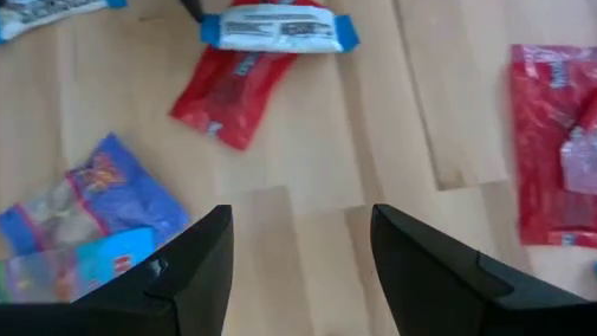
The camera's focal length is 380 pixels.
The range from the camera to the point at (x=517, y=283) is 6.7 centimeters.
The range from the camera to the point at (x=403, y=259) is 8.8 centimeters.
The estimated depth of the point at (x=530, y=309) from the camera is 5.7 centimeters.
